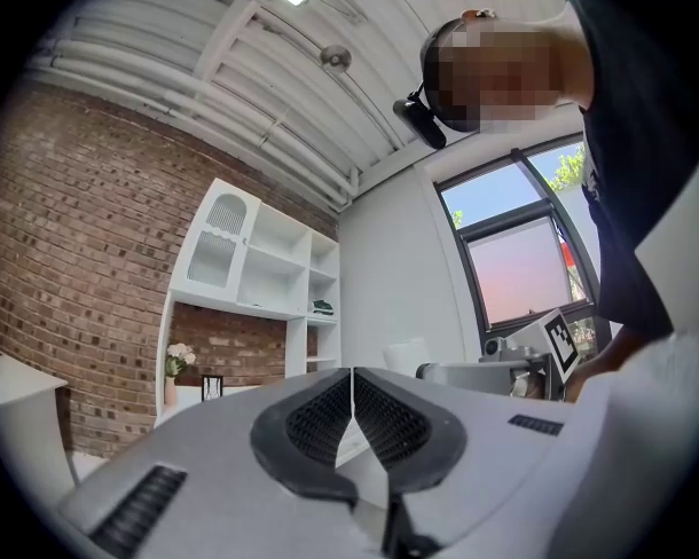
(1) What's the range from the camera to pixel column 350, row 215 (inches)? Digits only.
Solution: 79.8
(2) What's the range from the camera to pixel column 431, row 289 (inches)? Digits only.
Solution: 46.4
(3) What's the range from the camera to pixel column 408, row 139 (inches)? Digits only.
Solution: 61.3
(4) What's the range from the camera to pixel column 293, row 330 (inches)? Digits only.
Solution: 43.2
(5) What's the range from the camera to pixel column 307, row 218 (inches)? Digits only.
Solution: 70.5
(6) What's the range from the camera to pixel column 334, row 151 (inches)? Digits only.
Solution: 65.9
